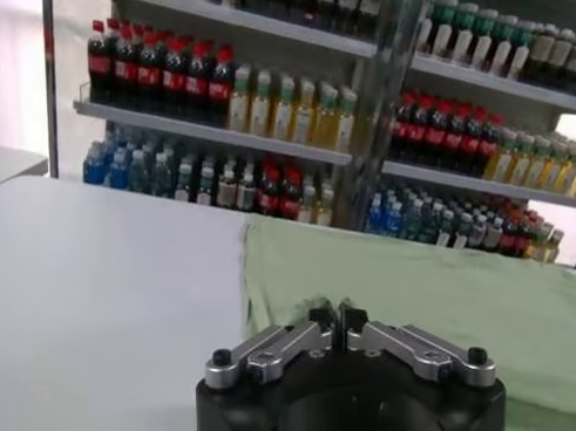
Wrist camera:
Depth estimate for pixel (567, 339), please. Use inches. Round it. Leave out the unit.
16

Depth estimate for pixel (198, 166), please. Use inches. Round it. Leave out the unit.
56

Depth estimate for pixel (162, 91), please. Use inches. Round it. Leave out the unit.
49

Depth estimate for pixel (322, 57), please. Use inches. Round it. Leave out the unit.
60

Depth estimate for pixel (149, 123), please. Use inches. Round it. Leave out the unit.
49

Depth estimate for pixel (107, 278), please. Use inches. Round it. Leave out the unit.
14

